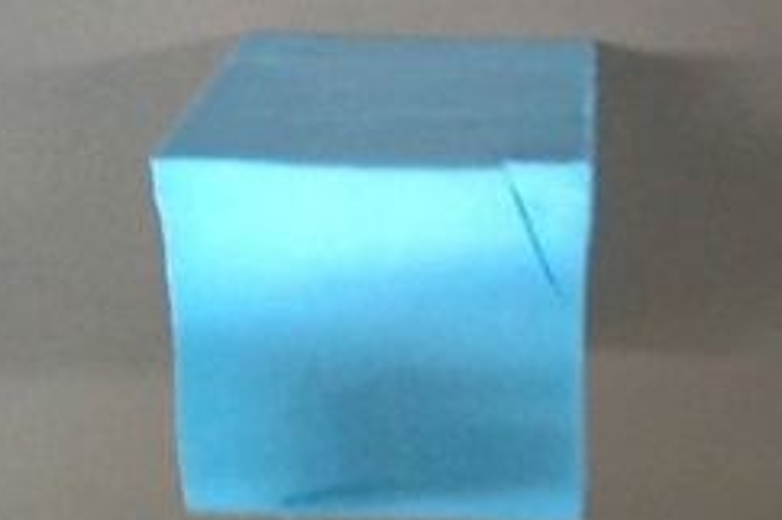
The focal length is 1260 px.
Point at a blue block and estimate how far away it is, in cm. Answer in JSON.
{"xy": [373, 198], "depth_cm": 16.2}
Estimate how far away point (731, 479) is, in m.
0.247
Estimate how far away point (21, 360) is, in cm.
24.5
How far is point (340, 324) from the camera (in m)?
0.168
